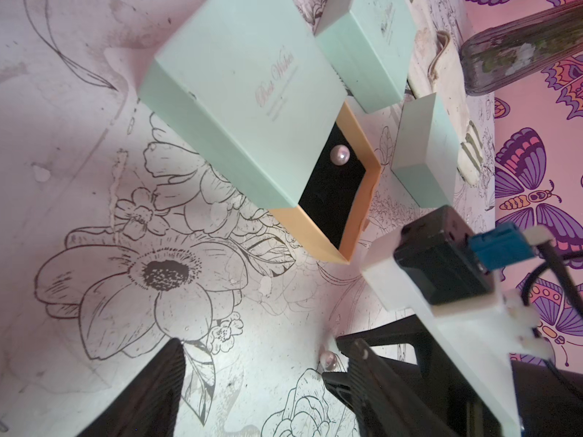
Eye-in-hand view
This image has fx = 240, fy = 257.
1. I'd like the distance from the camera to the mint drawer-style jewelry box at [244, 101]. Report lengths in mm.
116
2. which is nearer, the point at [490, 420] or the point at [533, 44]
point at [490, 420]
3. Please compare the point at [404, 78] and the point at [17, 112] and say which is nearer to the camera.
point at [17, 112]
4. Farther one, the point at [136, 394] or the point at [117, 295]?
point at [117, 295]
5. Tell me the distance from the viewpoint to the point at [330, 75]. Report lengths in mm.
161
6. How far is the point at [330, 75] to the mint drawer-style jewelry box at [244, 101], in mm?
73
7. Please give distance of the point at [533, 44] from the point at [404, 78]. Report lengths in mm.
356
